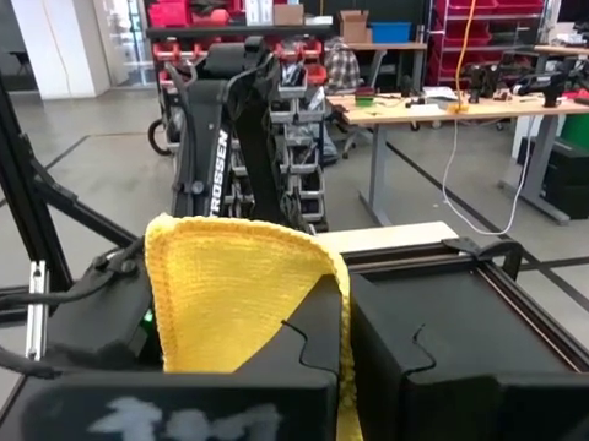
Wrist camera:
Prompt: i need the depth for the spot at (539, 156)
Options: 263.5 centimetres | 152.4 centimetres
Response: 263.5 centimetres

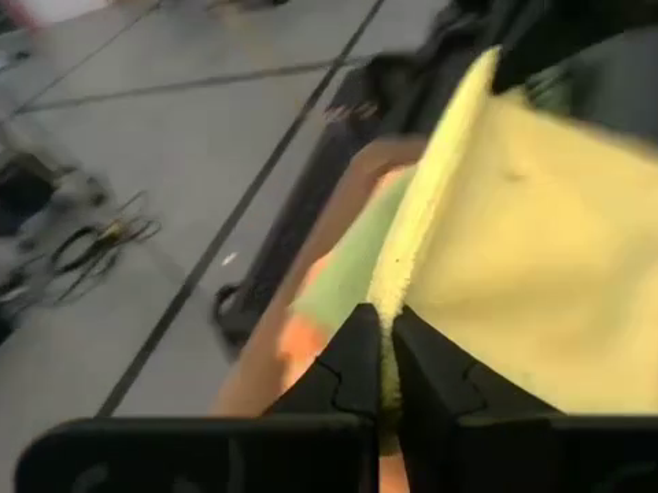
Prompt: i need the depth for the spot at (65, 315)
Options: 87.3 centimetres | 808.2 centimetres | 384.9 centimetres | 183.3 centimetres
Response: 183.3 centimetres

